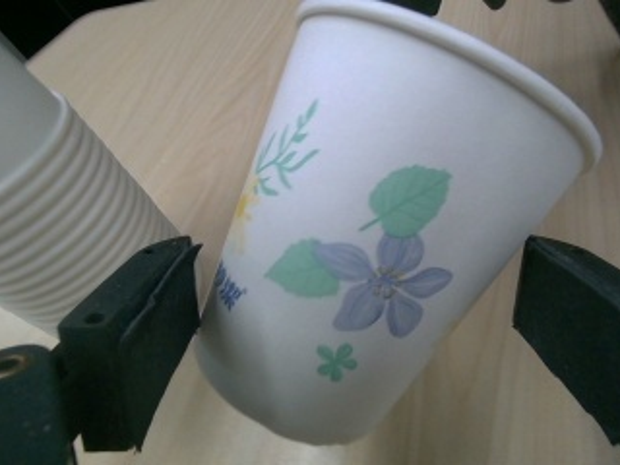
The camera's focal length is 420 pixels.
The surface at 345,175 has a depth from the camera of 7 cm.
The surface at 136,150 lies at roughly 31 cm from the camera.
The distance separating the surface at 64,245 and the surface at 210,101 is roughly 21 cm.
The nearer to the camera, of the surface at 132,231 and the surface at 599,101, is the surface at 132,231.
